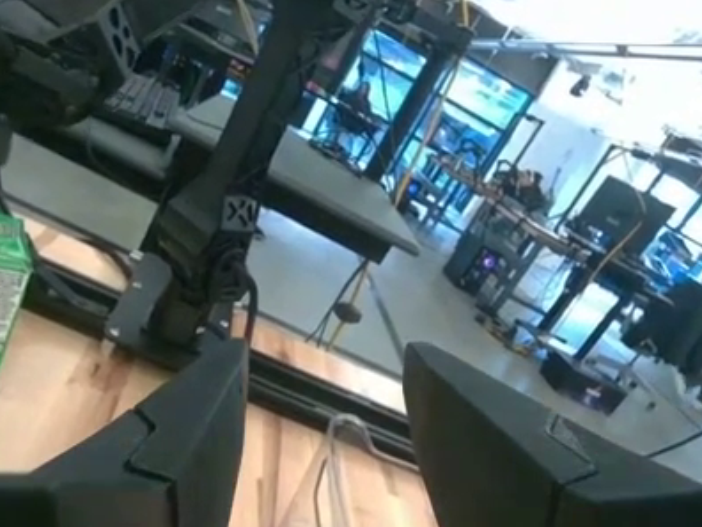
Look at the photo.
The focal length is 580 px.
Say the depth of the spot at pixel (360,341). 321 cm
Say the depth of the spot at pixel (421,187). 552 cm
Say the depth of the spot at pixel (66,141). 85 cm
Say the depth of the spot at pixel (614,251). 430 cm
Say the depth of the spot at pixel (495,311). 481 cm
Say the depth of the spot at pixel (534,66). 524 cm
